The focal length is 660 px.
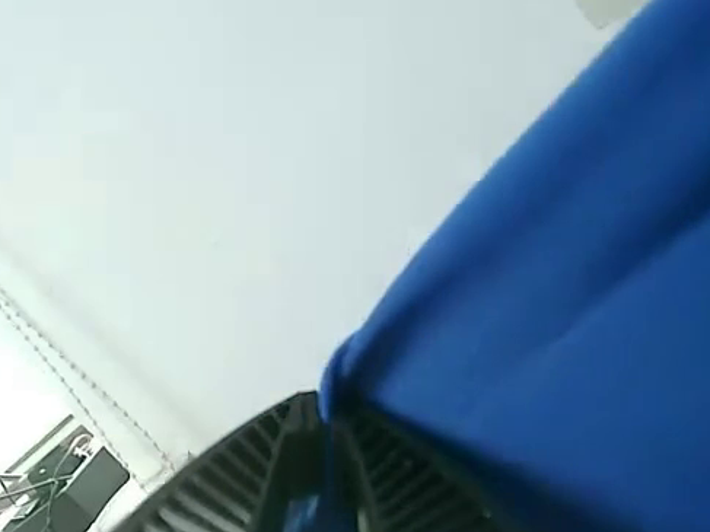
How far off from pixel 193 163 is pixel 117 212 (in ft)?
0.313

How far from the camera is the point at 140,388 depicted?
714 millimetres

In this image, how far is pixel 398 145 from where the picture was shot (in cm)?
60.7

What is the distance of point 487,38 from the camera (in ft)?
1.876

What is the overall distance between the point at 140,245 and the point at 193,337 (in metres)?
0.108

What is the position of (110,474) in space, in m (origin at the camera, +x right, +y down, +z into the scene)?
(-0.300, 0.256, 0.801)

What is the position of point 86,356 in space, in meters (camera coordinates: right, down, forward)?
(-0.289, 0.098, 0.711)

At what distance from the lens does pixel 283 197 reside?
2.085ft

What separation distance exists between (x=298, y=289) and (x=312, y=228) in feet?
0.213

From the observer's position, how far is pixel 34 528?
75.0cm

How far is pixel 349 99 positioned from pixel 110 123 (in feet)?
0.754

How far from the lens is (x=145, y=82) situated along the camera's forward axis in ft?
2.035

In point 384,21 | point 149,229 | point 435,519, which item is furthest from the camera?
point 149,229

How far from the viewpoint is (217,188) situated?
642mm

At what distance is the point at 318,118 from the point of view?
0.611m

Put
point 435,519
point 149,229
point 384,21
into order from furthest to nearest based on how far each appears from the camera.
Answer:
point 149,229
point 384,21
point 435,519

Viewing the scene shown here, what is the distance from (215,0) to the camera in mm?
592

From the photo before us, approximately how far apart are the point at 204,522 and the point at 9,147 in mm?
663

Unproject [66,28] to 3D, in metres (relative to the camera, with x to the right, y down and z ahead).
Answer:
(-0.262, -0.216, 0.614)

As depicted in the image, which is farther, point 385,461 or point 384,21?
point 384,21

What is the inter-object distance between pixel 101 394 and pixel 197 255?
0.659 ft

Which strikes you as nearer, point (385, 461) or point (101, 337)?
point (385, 461)

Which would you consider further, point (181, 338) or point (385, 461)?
point (181, 338)
